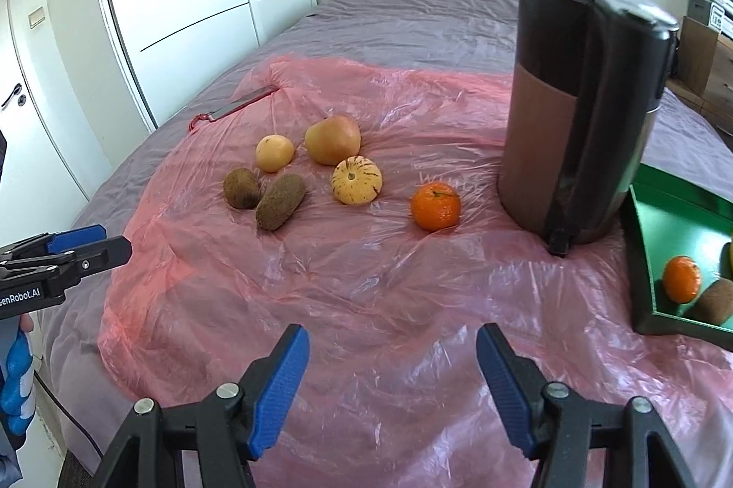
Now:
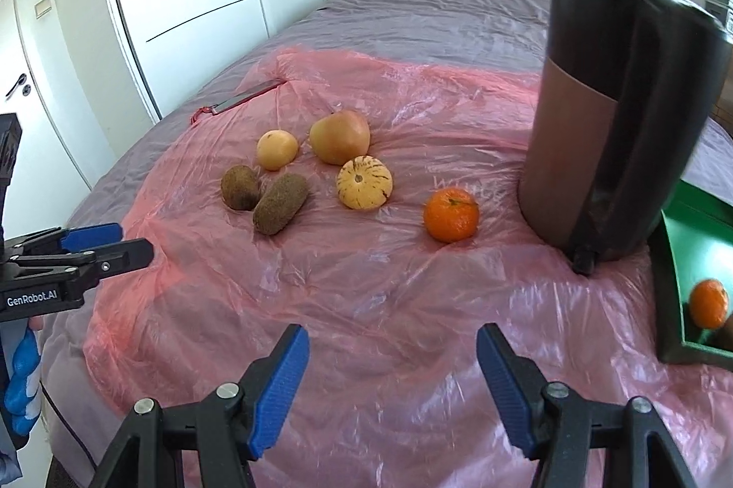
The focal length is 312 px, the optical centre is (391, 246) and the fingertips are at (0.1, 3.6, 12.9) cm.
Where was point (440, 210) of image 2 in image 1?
[425, 202]
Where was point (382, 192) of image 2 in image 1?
[373, 188]
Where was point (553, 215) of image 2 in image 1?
[528, 203]
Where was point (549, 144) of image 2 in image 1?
[521, 141]
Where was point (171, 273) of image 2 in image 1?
[180, 268]
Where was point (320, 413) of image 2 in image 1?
[323, 381]
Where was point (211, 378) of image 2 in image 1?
[223, 358]
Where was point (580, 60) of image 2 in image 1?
[546, 64]
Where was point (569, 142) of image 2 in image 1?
[538, 138]
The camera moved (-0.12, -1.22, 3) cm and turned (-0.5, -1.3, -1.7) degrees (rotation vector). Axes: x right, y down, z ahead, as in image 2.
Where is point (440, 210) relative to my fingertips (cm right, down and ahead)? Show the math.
In image 1: (425, 202)
Lens distortion: small
Corrected for the turn = (425, 202) rotated by (0.5, 1.3, 1.7) degrees = (434, 200)
Disparity in y = 200 - 210 = -10 px
Pixels from centre = 200 - 246 = -46 px
Depth = (focal length * move down - pixels from centre * move ahead) / disparity = (312 * (-1.22) - (-46) * 3) / (-10) = (-380.64 - (-138)) / (-10) = -242.64 / (-10) = 24.3 cm
Right of the camera = (x - centre x) * depth / focal length = (440 - 391) * 24.3 / 312 = 3.8 cm
Down from the camera = (y - centre y) * depth / focal length = (210 - 246) * 24.3 / 312 = -2.8 cm
Offset = (right, down, depth) - fingertips = (3.8, -2.8, 24.3) - (0.1, 3.6, 12.9) = (3.7, -6.4, 11.4) cm
Would the fingertips close on that exact spot? no
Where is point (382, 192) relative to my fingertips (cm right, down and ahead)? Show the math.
In image 1: (373, 188)
Lens distortion: small
Corrected for the turn = (373, 188) rotated by (0.5, 1.3, 1.7) degrees = (382, 185)
Disparity in y = 185 - 192 = -7 px, too small to triangulate
Depth by eye: about 27.8 cm
Right of the camera = (x - centre x) * depth / focal length = (382 - 391) * 27.8 / 312 = -0.8 cm
Down from the camera = (y - centre y) * depth / focal length = (192 - 246) * 27.8 / 312 = -4.8 cm
Offset = (right, down, depth) - fingertips = (-0.8, -4.8, 27.8) - (0.1, 3.6, 12.9) = (-0.9, -8.4, 14.9) cm
Would the fingertips close on that exact spot? no
